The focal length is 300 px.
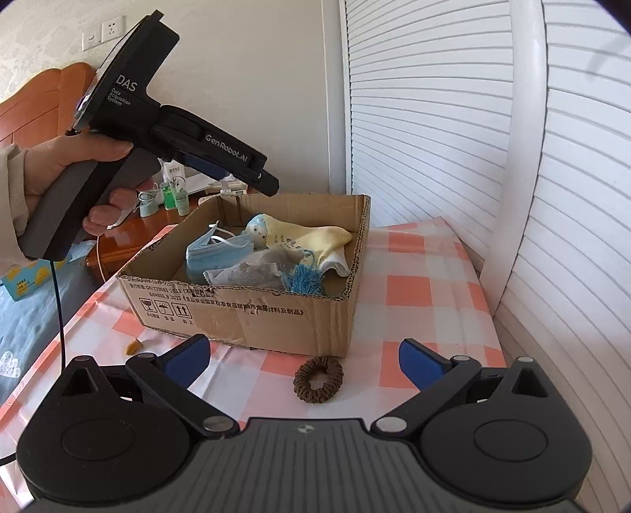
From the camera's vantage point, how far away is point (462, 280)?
0.342m

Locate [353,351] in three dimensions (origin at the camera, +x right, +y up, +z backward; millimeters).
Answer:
(44, -78, -271)

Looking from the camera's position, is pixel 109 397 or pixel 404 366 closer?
pixel 109 397

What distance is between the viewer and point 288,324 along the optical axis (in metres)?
0.244

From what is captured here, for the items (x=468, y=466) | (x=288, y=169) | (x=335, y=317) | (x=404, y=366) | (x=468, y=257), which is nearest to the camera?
(x=468, y=466)

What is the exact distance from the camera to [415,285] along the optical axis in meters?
0.342

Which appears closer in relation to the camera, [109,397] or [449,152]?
[109,397]

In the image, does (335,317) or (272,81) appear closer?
(335,317)

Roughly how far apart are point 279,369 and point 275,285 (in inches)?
3.15

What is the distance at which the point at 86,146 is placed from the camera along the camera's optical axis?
13.2 centimetres

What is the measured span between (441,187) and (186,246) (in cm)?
43.9

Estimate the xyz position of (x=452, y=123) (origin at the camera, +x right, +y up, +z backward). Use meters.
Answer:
(0.239, 0.240, -0.396)

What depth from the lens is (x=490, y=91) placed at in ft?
0.945

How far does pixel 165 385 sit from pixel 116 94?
6.60 inches

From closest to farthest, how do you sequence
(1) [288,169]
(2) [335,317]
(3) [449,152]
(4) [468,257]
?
(2) [335,317] < (4) [468,257] < (3) [449,152] < (1) [288,169]

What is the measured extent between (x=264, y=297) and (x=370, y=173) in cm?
68.6

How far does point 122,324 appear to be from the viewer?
0.321 meters

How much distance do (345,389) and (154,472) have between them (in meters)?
0.216

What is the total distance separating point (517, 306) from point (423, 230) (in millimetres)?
210

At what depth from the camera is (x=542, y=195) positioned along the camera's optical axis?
228mm

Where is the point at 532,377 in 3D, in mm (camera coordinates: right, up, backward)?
(74, -36, -71)

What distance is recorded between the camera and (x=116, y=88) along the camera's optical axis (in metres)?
0.125

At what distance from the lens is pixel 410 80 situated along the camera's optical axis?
1.553 feet
